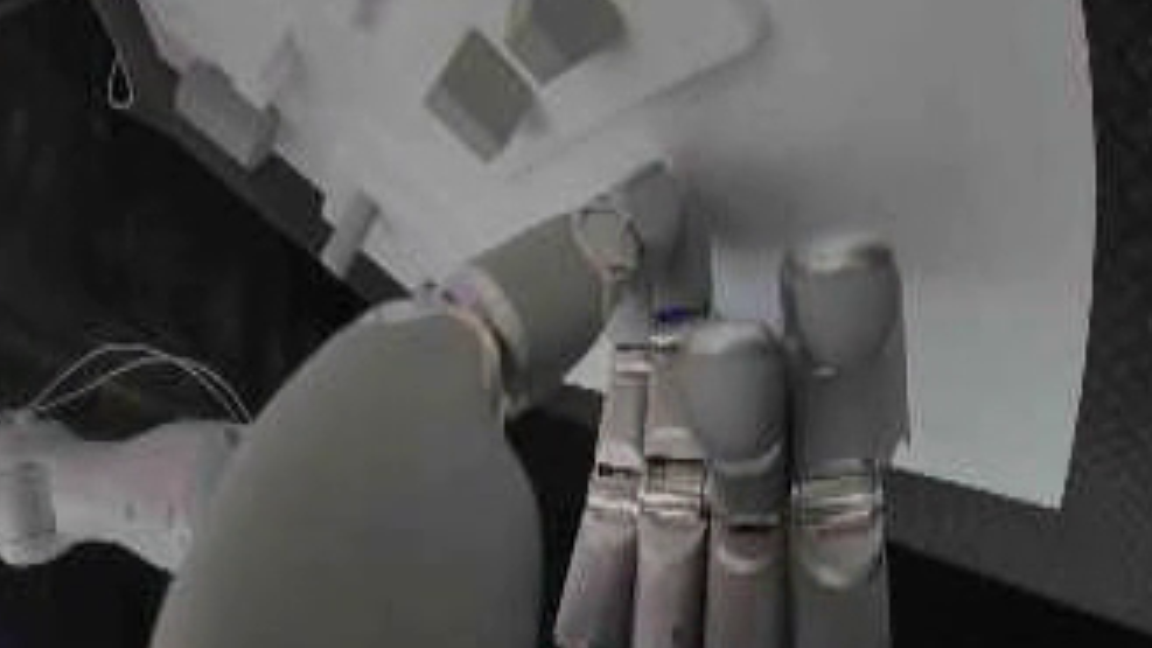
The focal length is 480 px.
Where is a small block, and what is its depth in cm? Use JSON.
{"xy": [481, 99], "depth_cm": 10.3}
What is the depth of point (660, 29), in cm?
7.7
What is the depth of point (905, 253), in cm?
9.2
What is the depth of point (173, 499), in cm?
33.5
